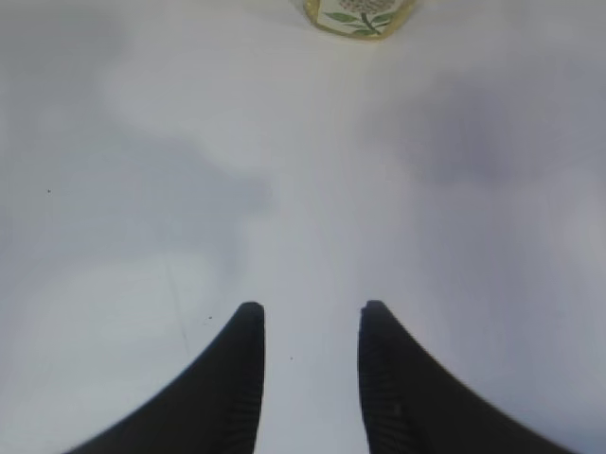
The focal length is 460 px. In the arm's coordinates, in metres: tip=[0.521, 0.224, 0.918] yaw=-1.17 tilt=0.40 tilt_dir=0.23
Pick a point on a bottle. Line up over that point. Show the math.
Bottle: pixel (363, 19)
Going straight down, the gripper lands at: (289, 272)
Error right in the picture ≈ 0.038 m
Error up in the picture ≈ 0.137 m
Picture right, in the arm's axes = (cos(yaw), sin(yaw)) = (cos(-1.17), sin(-1.17)) = (0.390, -0.921)
Picture up, in the arm's axes = (-sin(yaw), cos(yaw)) = (0.921, 0.390)
Move = error right × picture right + error up × picture up = 0.038 × (0.390, -0.921) + 0.137 × (0.921, 0.390) = (0.141, 0.018) m
New position = tip + move = (0.521, 0.224) + (0.141, 0.018) = (0.662, 0.242) m
Distance to move = √(0.141² + 0.018²) = 0.142 m
Lined up to begin with (within 0.02 m)? 0.142 ≥ 0.02, so no
